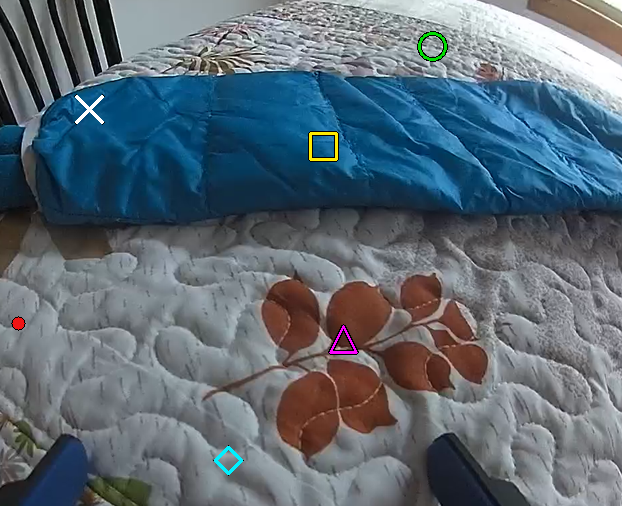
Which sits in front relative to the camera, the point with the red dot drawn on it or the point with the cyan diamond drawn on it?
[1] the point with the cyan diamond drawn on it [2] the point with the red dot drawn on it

1

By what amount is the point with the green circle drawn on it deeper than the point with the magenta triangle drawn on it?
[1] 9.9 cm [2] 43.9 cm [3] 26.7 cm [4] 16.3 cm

3

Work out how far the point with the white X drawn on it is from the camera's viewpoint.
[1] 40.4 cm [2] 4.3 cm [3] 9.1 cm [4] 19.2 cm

4

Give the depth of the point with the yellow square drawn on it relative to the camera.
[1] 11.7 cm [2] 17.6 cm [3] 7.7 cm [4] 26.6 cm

2

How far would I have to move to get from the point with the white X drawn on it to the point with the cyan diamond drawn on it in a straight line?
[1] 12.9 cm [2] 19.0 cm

2

